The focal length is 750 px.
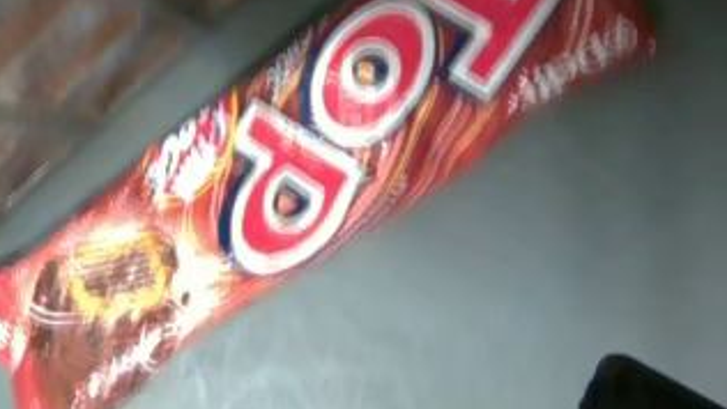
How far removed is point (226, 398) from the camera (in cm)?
18.9

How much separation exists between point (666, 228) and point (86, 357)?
0.13m

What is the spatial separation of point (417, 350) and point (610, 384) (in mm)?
89

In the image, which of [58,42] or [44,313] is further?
[44,313]

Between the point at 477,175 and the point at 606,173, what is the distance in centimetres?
2.7

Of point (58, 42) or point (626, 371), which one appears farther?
point (58, 42)

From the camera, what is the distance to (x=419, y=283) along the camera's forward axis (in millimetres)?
183

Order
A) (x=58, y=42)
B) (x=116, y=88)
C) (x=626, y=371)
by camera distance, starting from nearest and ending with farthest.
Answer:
(x=626, y=371) → (x=58, y=42) → (x=116, y=88)

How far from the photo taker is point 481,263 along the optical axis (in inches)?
7.15

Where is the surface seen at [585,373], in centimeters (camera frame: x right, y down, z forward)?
(4.8, 3.7, 18.3)

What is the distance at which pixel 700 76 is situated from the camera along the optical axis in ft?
0.57

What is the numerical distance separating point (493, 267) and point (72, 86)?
0.10m

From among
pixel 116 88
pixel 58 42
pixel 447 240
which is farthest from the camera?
pixel 447 240

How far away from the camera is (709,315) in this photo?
18.0 centimetres

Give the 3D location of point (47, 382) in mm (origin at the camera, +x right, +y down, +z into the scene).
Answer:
(-77, 44, 175)

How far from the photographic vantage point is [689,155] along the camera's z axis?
0.578 ft

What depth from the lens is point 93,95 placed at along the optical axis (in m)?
0.15

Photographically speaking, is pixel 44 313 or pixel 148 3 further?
pixel 44 313

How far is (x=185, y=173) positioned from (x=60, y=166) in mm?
33

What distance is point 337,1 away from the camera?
0.553 ft

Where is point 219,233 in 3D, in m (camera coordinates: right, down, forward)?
(-0.032, 0.006, 0.165)

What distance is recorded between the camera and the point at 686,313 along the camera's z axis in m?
0.18

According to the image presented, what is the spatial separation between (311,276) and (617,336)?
0.07 metres
